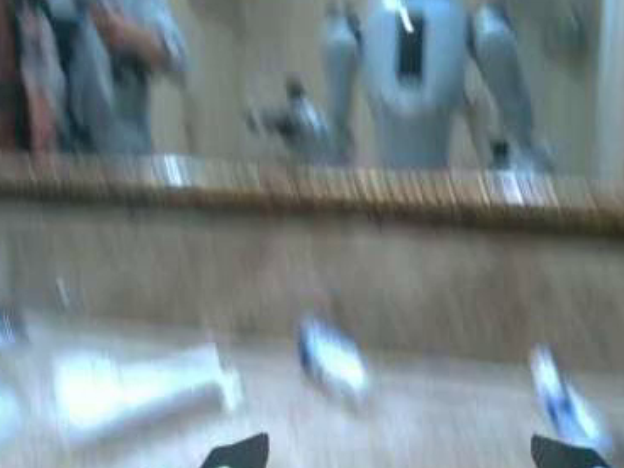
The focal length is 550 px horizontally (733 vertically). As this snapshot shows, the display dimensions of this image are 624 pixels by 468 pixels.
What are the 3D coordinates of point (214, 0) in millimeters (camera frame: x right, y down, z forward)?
(-517, -939, 3098)

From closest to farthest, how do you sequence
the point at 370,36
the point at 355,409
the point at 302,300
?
the point at 355,409
the point at 302,300
the point at 370,36

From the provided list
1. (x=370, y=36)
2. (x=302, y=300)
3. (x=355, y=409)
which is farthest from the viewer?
(x=370, y=36)

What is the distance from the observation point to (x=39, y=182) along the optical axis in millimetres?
821

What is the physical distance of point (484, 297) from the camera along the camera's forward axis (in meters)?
0.649

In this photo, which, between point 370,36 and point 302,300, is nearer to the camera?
point 302,300

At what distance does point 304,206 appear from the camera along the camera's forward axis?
0.707 meters

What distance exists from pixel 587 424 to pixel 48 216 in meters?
0.747

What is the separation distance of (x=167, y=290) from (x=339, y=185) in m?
0.278

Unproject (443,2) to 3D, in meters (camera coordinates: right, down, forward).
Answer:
(0.343, -0.450, 1.426)

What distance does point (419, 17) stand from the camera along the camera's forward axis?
1428 mm

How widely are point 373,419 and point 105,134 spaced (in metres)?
1.535

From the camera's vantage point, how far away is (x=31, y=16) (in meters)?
1.767

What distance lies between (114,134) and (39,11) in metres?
0.332

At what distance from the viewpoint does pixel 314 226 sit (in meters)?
0.711

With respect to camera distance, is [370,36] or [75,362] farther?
[370,36]

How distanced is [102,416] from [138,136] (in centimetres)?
151.2

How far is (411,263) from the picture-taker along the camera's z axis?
2.212ft

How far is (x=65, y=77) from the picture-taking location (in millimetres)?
1791

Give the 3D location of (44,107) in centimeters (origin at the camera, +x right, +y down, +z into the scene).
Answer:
(-81.6, -28.8, 180.6)

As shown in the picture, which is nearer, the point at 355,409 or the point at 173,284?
the point at 355,409

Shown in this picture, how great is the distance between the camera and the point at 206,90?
3.061m

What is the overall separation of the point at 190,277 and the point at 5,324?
0.256 meters
